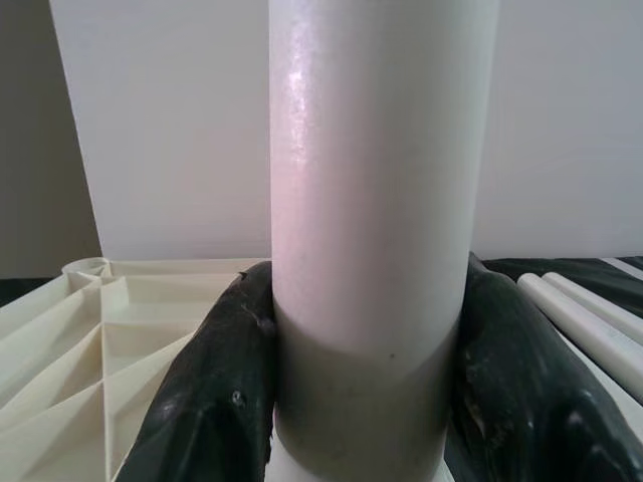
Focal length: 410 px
Tell me the distance between the camera and the white table leg at (372,201).
[A] 3.5 cm
[B] 10.2 cm
[C] 2.0 cm
[D] 5.9 cm
=> D
camera to point (371,446) distance pls
[A] 3.6 cm
[B] 6.9 cm
=> B
Need the closer of point (363,468) and point (53,311) to the camera.
[A] point (53,311)
[B] point (363,468)
=> B
